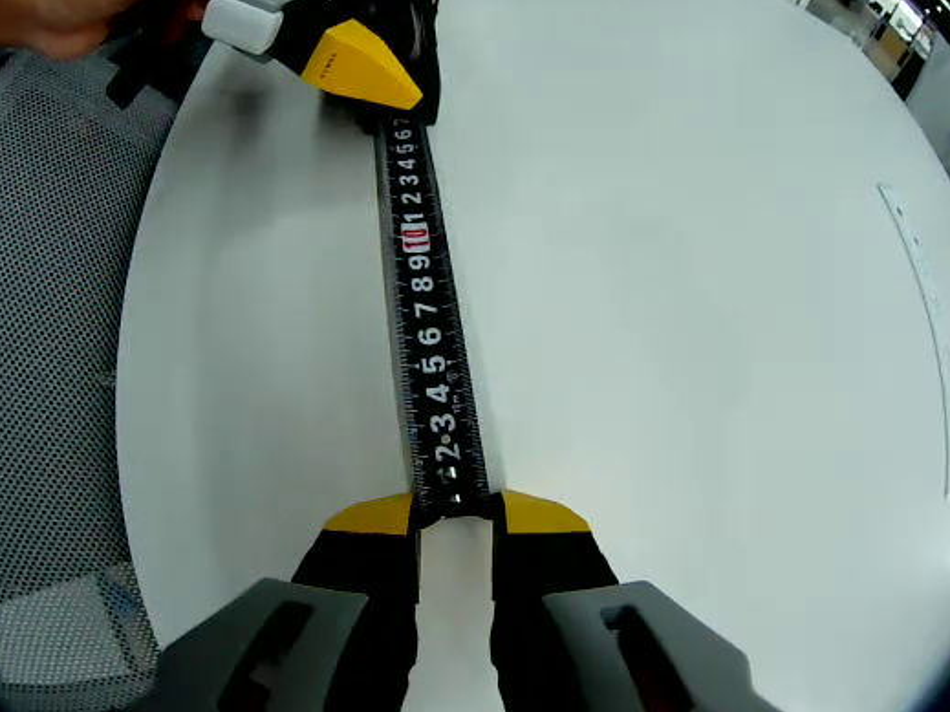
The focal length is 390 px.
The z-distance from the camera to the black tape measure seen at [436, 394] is 11.7 centimeters.
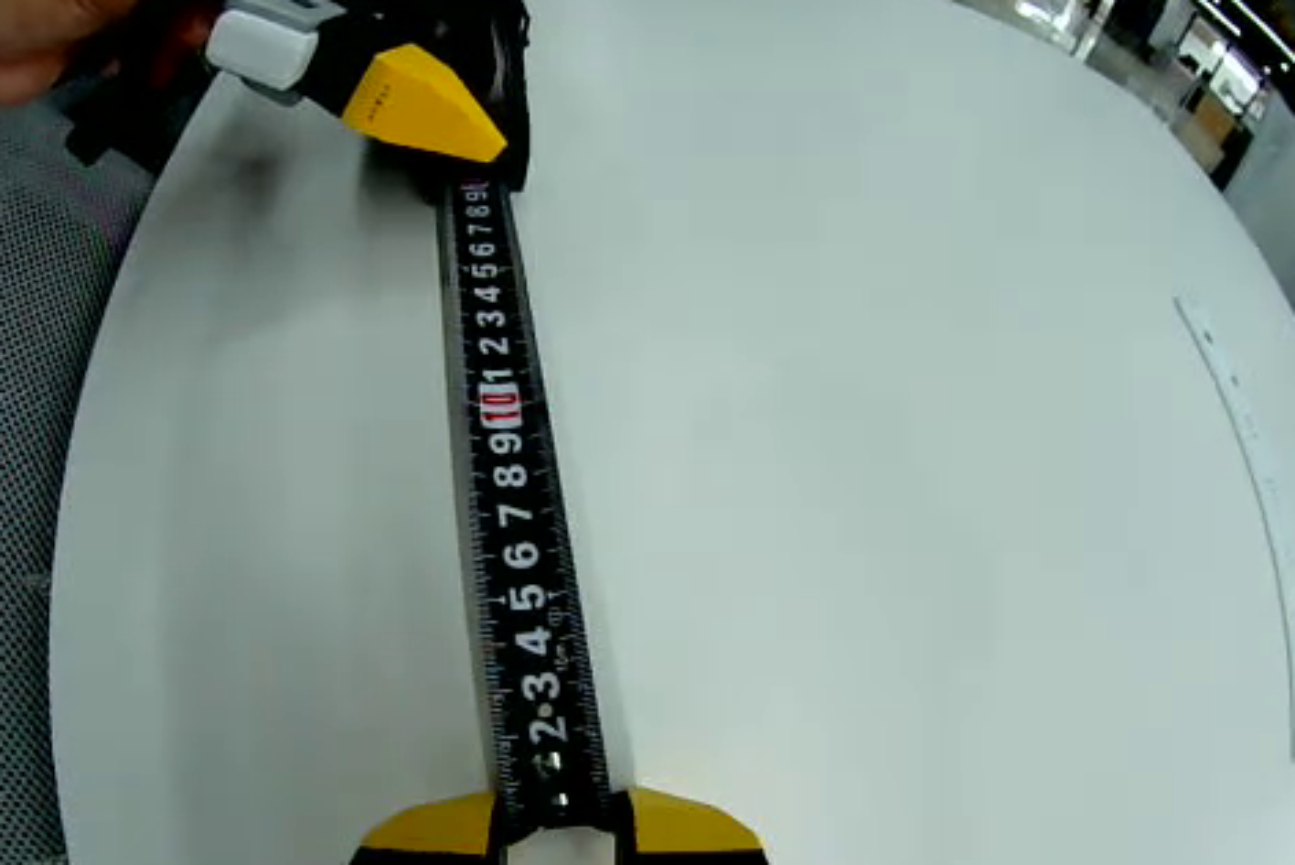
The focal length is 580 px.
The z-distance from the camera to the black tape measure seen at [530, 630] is 11.7 centimeters.
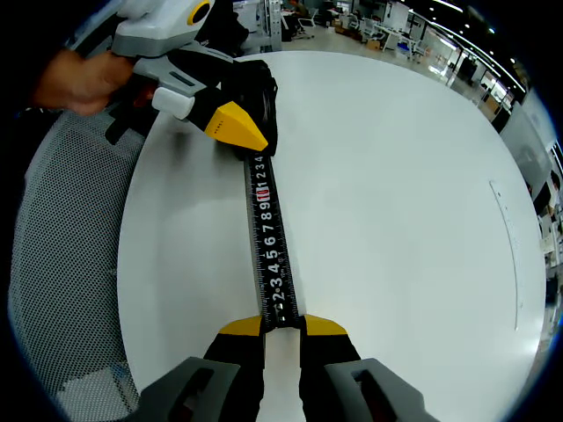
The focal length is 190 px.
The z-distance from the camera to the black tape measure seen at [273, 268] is 11.8 centimeters.
